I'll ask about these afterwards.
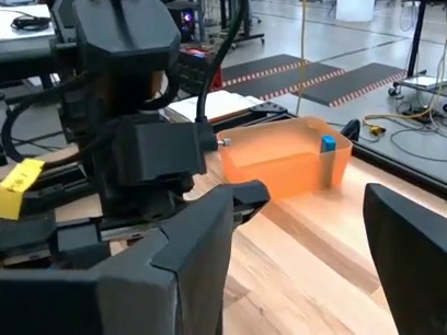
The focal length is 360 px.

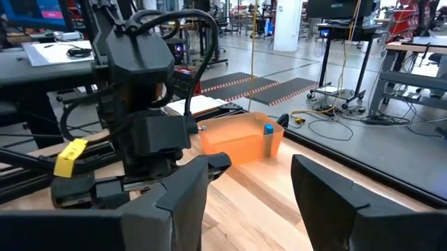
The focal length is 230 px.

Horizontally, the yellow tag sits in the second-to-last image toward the left.
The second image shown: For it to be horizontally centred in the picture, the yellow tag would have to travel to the right.
